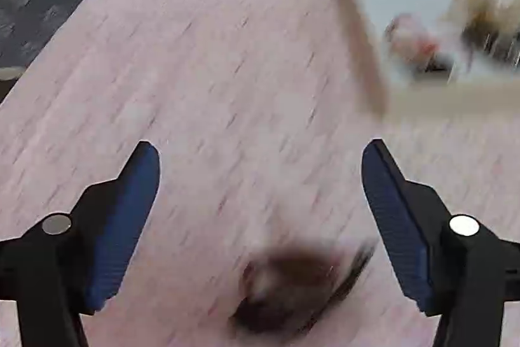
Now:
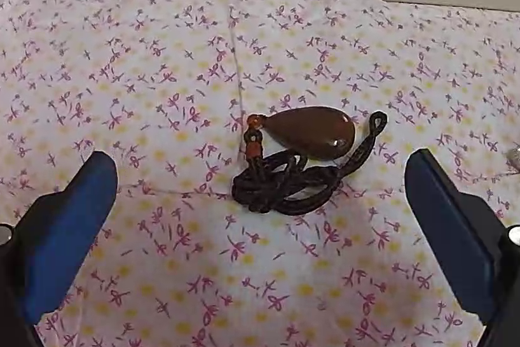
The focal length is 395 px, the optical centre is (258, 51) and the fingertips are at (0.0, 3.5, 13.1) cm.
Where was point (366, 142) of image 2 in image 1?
[353, 274]
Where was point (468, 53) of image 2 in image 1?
[464, 166]
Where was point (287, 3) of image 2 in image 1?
[290, 135]
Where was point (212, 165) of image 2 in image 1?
[216, 297]
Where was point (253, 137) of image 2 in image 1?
[250, 275]
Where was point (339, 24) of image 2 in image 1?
[338, 154]
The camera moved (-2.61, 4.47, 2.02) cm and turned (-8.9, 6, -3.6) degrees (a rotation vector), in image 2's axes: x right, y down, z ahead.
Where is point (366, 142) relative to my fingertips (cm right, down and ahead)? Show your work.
Match in image 1: (353, 274)
Lens distortion: too large to triangulate
Depth by eye: about 16.2 cm
Right of the camera: about 4.6 cm
Down from the camera: about 3.9 cm
Offset = (right, down, depth) - fingertips = (4.6, 3.9, 16.2) - (0.0, 3.5, 13.1) = (4.6, 0.4, 3.1) cm
Would closing now pinch that exact spot? no
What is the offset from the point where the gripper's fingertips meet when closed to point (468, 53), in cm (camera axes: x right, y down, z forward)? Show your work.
Match in image 1: (464, 166)
Lens distortion: large, but it mostly cancels out here
Corrected for the turn = (464, 166) rotated by (8.9, -6, 3.6) degrees = (403, 109)
Parallax in x = 403 - 468 = -65 px
Pixels from centre = 403 - 258 = 145 px
Depth = (focal length * move right - pixels from centre * move ahead) / parallax = (395 * (-2.61) - 145 * 2.02) / (-65) = (-1030.95 - 292.9) / (-65) = -1323.85 / (-65) = 20.4 cm
Right of the camera: about 12.1 cm
Down from the camera: about 0.1 cm
Offset = (right, down, depth) - fingertips = (12.1, 0.1, 20.4) - (0.0, 3.5, 13.1) = (12.1, -3.4, 7.3) cm
Would closing now pinch that exact spot? no
